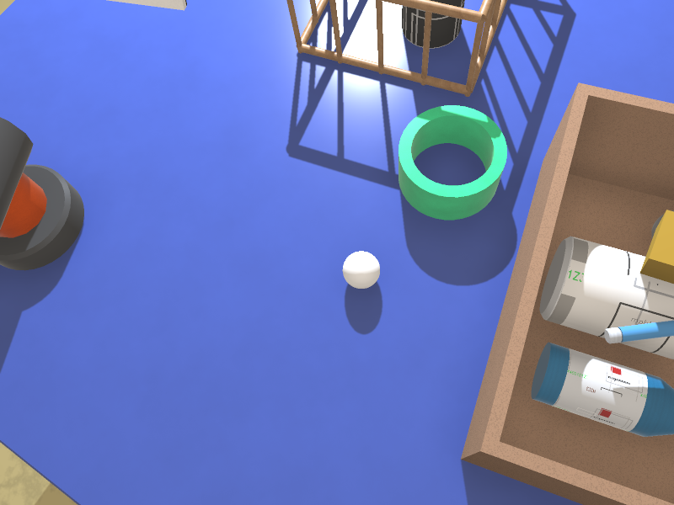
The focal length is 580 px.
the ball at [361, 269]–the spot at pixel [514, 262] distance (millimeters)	146
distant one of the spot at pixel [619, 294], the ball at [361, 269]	ball at [361, 269]
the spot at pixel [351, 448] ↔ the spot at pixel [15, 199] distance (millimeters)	376
